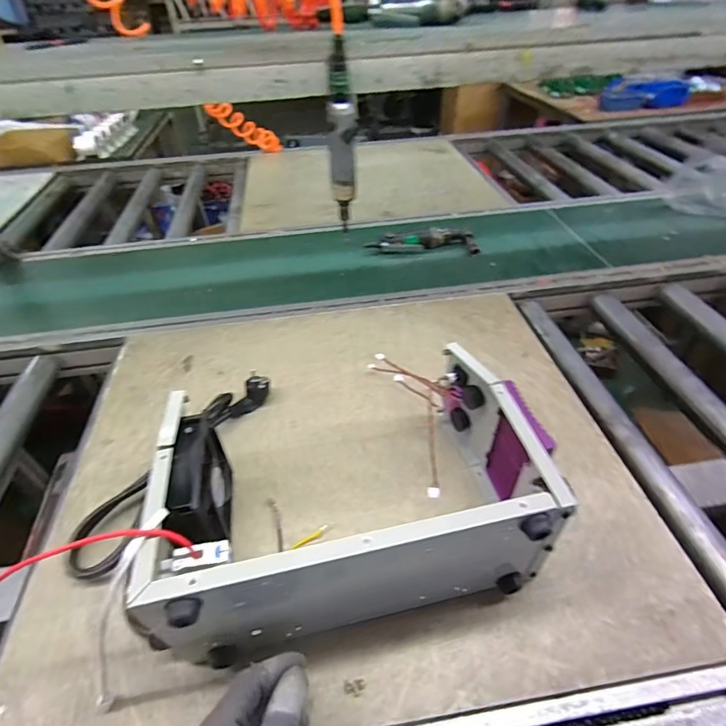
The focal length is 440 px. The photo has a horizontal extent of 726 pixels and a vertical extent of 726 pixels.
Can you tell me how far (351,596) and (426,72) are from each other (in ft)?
2.18

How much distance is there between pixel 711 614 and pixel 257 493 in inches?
19.29

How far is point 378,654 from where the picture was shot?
41.1 centimetres

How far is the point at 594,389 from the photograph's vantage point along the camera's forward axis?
2.206 feet

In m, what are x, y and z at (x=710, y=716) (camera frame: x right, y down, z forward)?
(0.295, 0.300, 0.371)

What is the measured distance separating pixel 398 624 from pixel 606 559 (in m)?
0.24

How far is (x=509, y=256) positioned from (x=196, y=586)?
0.88 metres

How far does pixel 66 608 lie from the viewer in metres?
0.45

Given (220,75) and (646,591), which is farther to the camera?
(220,75)

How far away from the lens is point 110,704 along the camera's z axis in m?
0.39

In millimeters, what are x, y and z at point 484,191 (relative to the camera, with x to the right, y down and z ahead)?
(352, -497, 1264)

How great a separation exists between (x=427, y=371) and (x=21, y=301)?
0.98 m

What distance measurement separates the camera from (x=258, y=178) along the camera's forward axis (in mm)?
1359

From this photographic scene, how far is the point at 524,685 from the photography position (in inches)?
15.15

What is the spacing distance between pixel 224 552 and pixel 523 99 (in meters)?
2.65

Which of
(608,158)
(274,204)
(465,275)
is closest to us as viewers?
(465,275)

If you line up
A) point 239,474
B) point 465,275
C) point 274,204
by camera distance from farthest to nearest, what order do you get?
point 274,204
point 465,275
point 239,474

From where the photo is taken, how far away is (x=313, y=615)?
0.42 meters

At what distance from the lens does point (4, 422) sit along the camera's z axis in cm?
68.3

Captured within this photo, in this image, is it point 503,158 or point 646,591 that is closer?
point 646,591

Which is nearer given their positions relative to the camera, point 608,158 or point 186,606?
point 186,606

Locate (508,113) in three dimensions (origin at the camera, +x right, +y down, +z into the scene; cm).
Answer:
(80.2, -138.1, 241.1)

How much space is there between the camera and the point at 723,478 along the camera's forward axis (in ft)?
2.64
